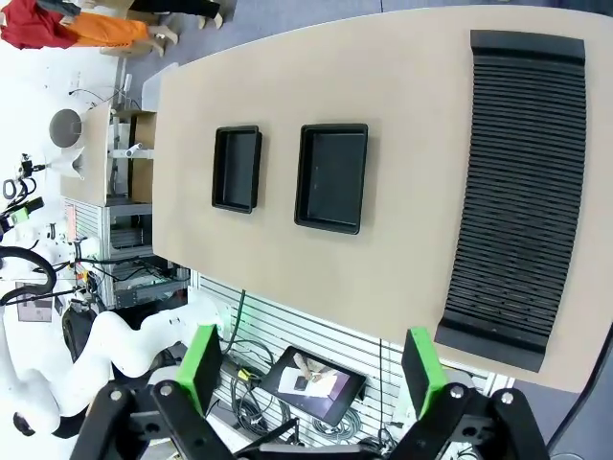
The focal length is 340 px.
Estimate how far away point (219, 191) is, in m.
0.805
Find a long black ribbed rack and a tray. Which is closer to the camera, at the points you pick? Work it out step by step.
Long black ribbed rack: pixel (524, 182), depth ≈ 41.1 cm
Tray: pixel (332, 149), depth ≈ 62.3 cm
Compare the depths: 41.1 < 62.3
Closer to the camera: long black ribbed rack
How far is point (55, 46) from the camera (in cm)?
175.9
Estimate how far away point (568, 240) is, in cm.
38.0
